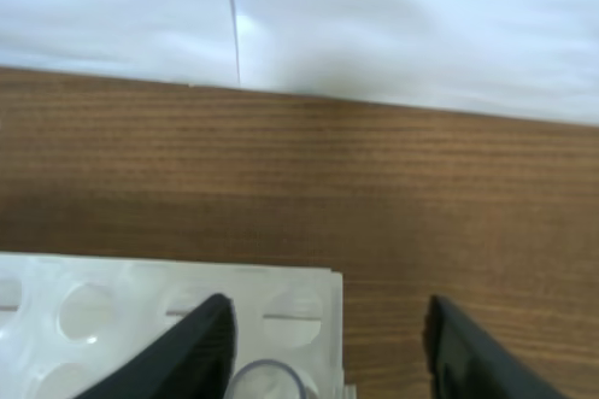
How far is the translucent white rack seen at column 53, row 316 displaced sideways from the gripper fingers?
That's 8.2 centimetres to the left.

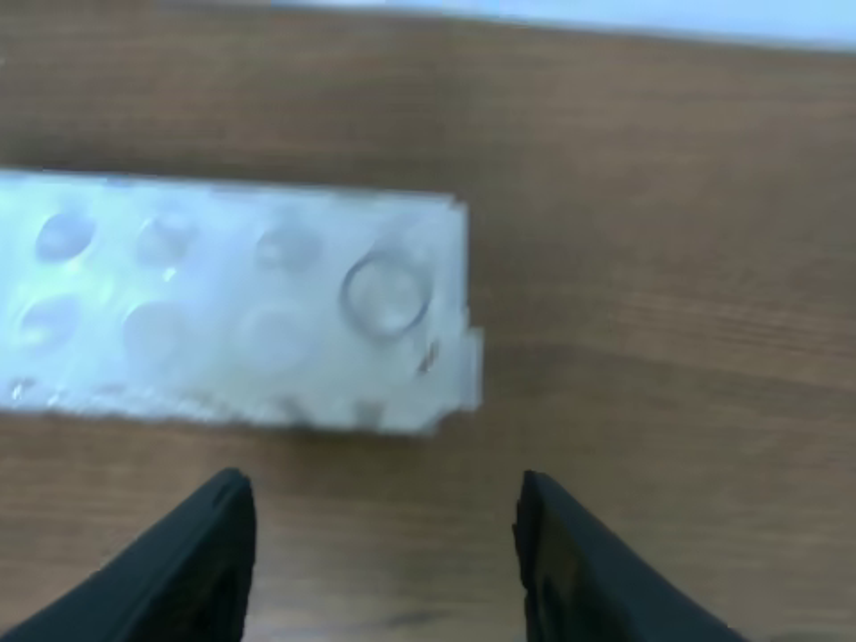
How far is the translucent white rack seen at column 216, row 302 displaced sideways from the gripper fingers?
That's 4.6 centimetres to the left.

